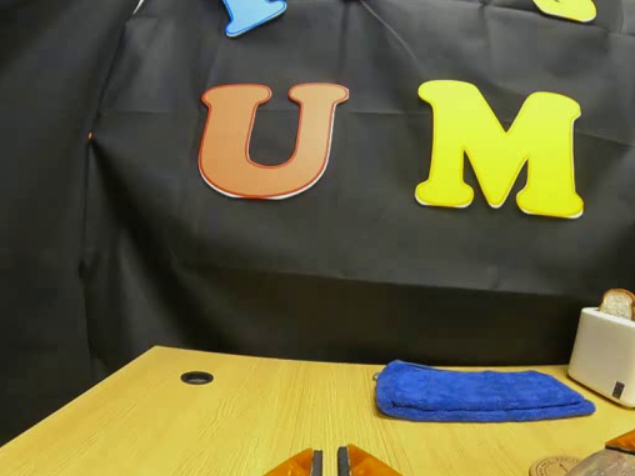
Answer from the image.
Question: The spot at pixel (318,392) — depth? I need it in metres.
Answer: Roughly 0.525 m.

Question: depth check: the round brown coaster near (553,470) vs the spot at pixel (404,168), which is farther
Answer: The spot at pixel (404,168) sits farther back.

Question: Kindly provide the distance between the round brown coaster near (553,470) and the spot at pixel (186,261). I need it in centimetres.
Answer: ~67.9 cm

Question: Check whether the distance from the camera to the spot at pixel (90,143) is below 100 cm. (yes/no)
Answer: yes

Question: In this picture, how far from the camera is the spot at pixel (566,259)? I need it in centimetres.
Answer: The depth is 62.1 cm.

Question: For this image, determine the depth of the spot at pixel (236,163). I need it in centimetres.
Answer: It's about 71.7 cm away.

